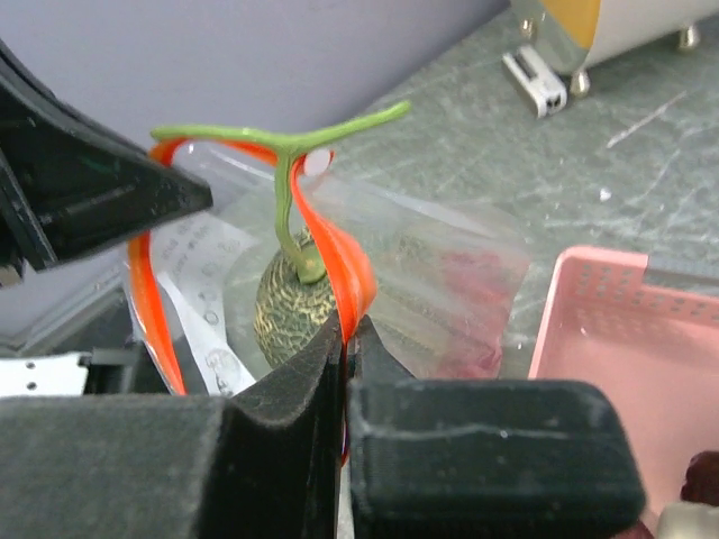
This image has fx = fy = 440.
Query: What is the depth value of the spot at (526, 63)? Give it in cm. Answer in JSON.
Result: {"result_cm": 54.3}
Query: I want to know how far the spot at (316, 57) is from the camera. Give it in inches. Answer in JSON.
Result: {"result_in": 22.9}
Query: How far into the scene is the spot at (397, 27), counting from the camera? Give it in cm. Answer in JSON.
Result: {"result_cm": 60.8}
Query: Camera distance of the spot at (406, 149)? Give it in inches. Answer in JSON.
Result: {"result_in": 22.8}
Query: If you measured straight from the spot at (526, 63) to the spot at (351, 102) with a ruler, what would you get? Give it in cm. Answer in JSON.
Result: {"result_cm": 24.8}
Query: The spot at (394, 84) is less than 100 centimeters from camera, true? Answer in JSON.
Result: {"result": true}
